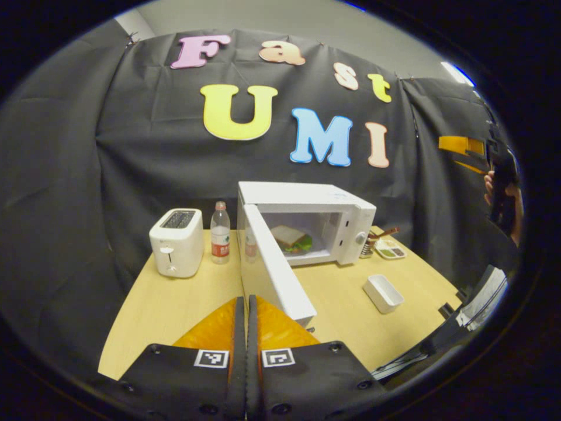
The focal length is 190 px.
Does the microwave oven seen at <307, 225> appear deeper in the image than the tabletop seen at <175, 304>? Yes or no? Yes
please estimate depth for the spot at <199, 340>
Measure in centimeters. 7.1 centimeters
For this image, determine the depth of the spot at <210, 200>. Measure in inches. 30.6 inches
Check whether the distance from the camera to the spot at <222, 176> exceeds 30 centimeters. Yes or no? Yes
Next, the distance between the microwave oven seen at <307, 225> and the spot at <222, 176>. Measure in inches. 16.9 inches
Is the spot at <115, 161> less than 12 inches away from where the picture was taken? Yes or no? No
